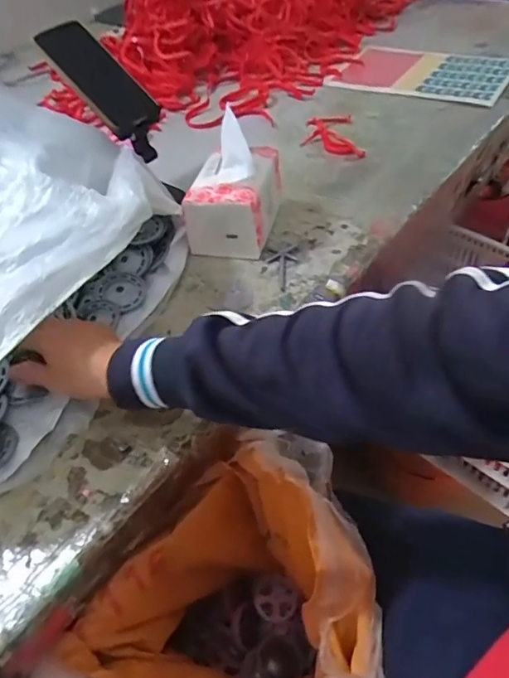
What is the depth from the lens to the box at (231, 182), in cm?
62.5
